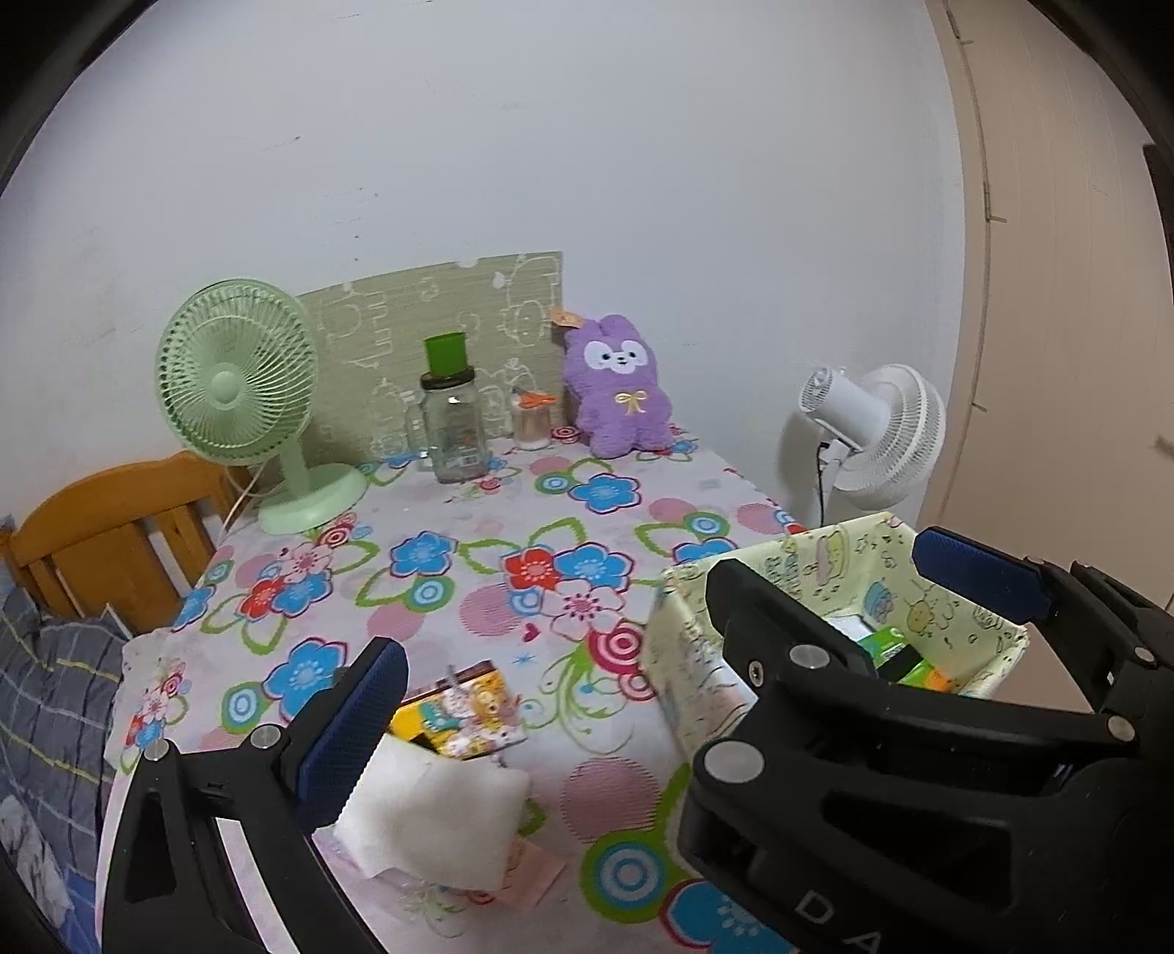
Input: How much distance separates the camera from the purple plush bunny?
Output: 59.6 centimetres
Input: How broad is the purple plush bunny?
Output: 11.4 centimetres
Input: what is distance of the yellow cartoon-print fabric bin to the camera
Output: 28.9 centimetres
Input: So which is further, the green lid or the green desk fan?
Output: the green lid
